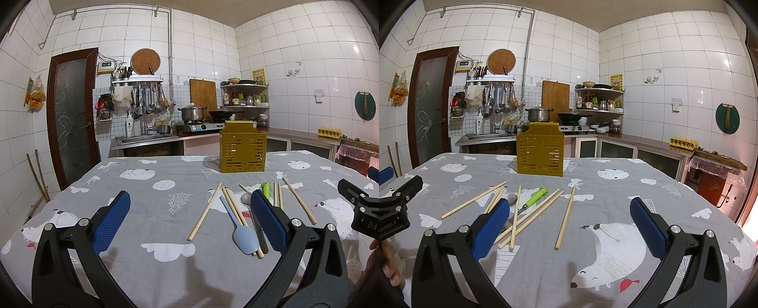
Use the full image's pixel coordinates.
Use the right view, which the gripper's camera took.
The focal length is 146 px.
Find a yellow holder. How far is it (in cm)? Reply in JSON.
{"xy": [540, 154], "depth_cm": 45.2}
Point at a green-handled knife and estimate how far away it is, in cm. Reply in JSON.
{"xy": [534, 198], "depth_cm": 31.2}
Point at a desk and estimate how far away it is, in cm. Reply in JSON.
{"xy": [616, 189], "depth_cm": 38.1}
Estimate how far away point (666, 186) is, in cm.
38.8
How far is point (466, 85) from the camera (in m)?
1.210
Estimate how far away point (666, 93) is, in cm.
142.5
